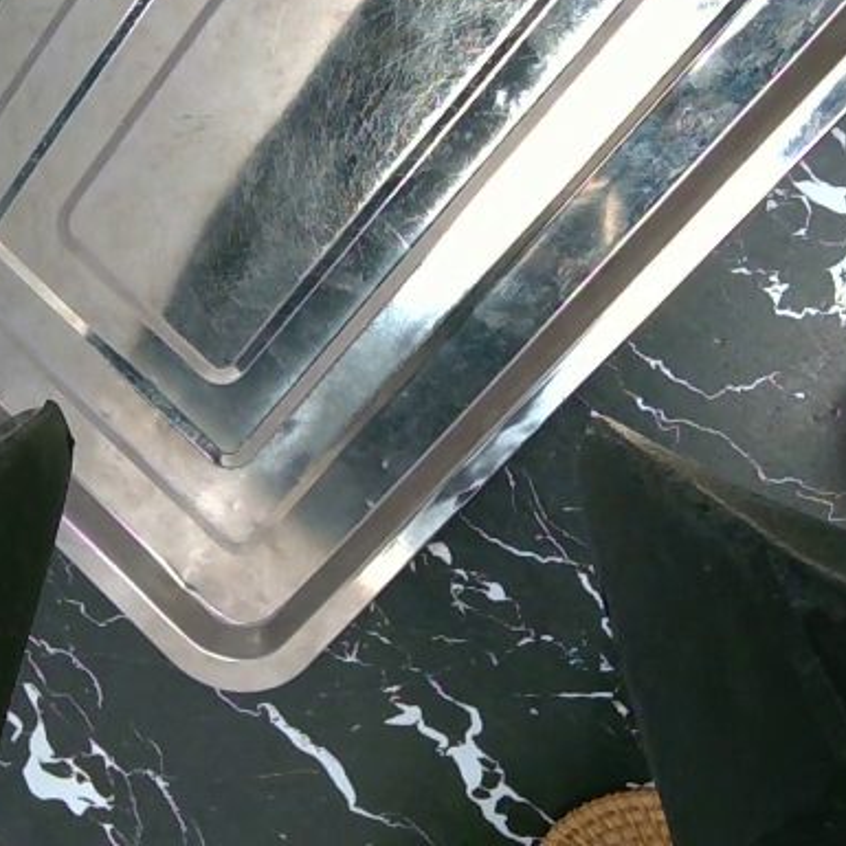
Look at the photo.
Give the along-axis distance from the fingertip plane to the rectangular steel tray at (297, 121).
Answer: 153mm
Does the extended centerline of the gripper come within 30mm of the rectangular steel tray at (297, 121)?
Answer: No
